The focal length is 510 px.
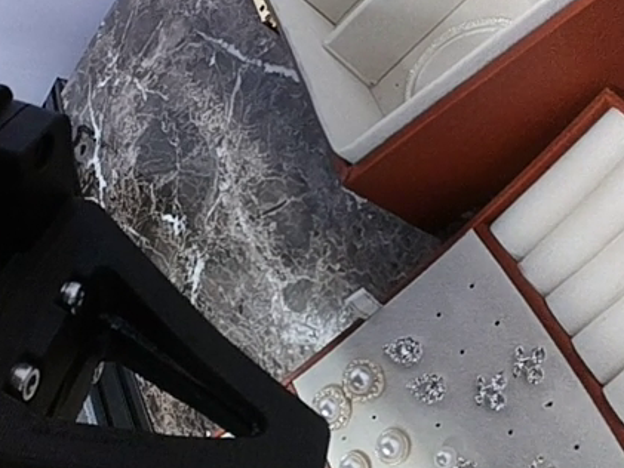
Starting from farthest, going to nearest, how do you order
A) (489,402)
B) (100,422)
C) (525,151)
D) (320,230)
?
(100,422) > (320,230) > (525,151) > (489,402)

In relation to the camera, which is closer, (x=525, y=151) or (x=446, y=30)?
(x=525, y=151)

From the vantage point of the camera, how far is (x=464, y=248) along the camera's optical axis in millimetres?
155

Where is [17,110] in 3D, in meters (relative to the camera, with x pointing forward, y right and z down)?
(0.088, -0.059, -0.025)

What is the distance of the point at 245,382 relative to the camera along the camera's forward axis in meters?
0.103

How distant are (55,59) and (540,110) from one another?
63.8 centimetres

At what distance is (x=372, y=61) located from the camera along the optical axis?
21.2cm

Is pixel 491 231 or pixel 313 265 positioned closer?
pixel 491 231

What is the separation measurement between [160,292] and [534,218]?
0.356ft

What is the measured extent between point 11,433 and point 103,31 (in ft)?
1.851

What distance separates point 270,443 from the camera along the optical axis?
9.7 cm

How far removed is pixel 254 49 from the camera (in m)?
0.303

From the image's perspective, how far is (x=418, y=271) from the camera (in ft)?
0.544

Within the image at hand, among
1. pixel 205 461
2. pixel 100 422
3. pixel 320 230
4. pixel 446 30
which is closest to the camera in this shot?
pixel 205 461

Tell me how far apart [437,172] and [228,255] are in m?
0.142

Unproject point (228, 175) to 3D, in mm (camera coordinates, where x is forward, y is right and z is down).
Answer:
(286, -47, -33)

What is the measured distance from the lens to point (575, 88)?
13.7 cm

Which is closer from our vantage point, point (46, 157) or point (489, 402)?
point (46, 157)

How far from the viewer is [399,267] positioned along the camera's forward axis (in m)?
0.197

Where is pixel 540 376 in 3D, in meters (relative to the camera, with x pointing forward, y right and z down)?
(0.128, 0.064, 0.039)

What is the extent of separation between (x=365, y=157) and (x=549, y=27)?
6.4 cm

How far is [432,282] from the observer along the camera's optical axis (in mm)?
159

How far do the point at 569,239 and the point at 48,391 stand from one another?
139 mm
